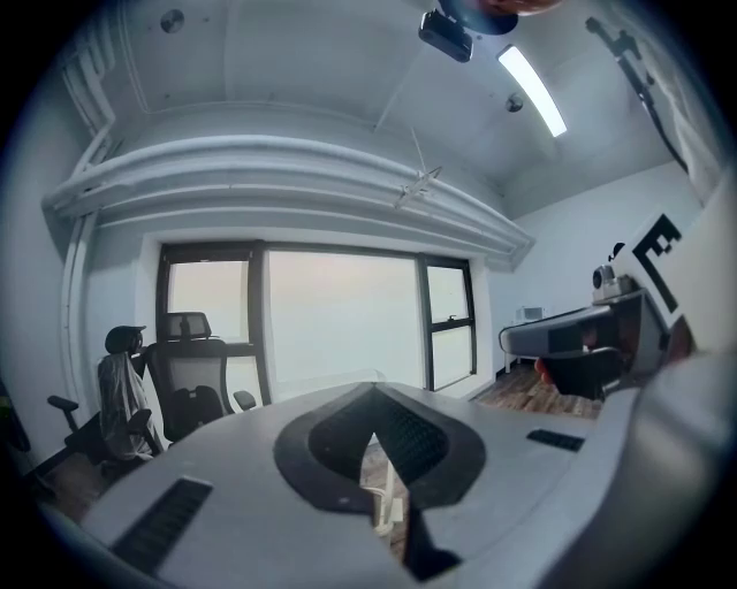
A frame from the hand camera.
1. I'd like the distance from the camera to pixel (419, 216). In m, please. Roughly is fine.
About 1.60m from the camera.
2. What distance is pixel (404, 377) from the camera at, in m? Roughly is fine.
About 1.77m from the camera.
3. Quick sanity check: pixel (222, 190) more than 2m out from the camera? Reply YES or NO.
NO
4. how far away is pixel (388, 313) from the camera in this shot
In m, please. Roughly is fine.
I'd say 1.79m.
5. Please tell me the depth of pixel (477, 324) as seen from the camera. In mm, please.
It's roughly 2178mm from the lens.
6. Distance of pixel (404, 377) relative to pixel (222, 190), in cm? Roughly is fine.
Close to 236cm.
